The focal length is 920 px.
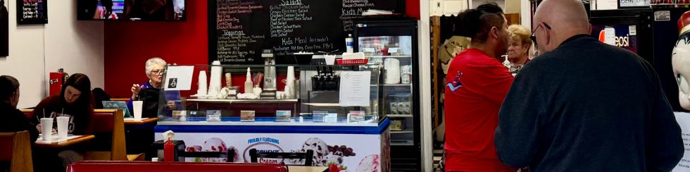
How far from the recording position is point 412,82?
8235 millimetres

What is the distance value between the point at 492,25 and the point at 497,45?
9 centimetres

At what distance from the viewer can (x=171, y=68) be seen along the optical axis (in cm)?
618

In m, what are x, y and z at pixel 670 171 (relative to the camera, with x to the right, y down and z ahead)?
(1.03, 0.27, 2.99)

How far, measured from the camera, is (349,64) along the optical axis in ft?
20.8

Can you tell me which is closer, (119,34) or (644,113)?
(644,113)

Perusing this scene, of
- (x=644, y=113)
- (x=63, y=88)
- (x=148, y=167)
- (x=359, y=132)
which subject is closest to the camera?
(x=644, y=113)

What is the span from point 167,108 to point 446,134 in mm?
2683

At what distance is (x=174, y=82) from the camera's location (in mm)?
6169

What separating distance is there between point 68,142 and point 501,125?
13.7ft

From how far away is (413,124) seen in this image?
8.10 metres

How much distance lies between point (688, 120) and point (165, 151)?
2.43 m

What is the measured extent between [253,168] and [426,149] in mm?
5274

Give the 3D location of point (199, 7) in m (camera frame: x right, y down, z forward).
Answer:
(-1.51, -0.81, 9.51)

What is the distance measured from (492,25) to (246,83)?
2843mm

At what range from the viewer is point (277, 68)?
22.0ft

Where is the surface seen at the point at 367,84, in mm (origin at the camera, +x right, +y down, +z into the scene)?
(138, -11, 5889)

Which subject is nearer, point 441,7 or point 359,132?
point 359,132

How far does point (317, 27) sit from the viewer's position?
927 centimetres

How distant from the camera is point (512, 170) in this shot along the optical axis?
3738 mm

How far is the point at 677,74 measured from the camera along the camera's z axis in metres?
3.21

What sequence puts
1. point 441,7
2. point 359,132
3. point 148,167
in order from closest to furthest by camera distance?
point 148,167 < point 359,132 < point 441,7

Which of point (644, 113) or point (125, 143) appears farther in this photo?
point (125, 143)
